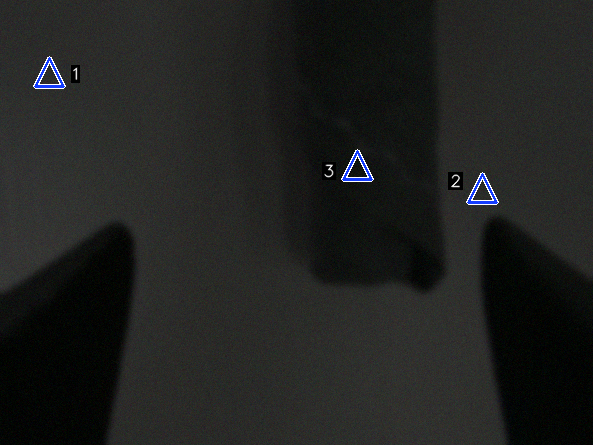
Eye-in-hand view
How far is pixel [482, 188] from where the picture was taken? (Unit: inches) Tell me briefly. Depth: 14.5 inches.
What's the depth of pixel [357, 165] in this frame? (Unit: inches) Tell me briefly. Estimated at 12.5 inches.
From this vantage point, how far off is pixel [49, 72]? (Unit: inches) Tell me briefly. 12.8 inches, roughly.
